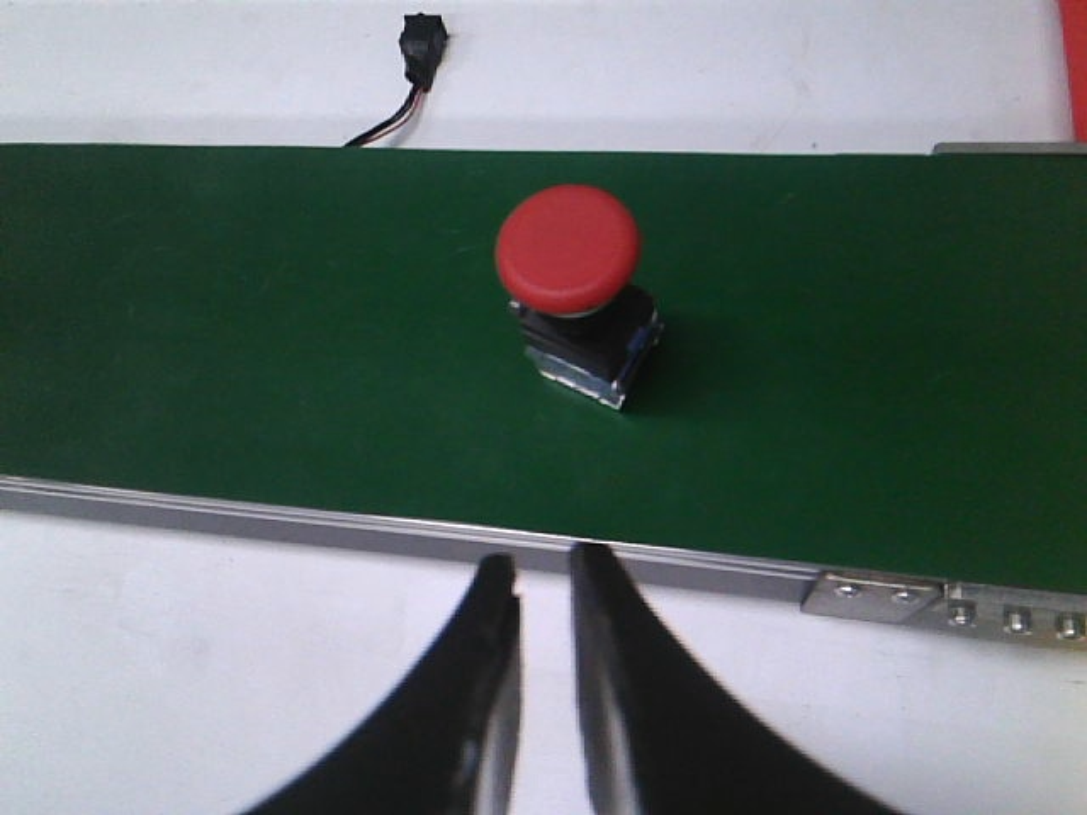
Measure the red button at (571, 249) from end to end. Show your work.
True size ≈ 3.6 cm
Edge pixels: (496, 249), (639, 249)
Apparent size = 639 - 496 = 143 px
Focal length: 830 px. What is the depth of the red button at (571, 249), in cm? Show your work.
Depth = focal length * true size / apparent size = 830 * 3.6 / 143 = 20.9 cm
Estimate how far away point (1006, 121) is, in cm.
36.8
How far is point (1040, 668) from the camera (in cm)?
28.4
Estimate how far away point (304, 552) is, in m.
0.346
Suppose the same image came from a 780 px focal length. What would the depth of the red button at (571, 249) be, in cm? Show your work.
Depth = focal length * true size / apparent size = 780 * 3.6 / 143 = 19.6 cm
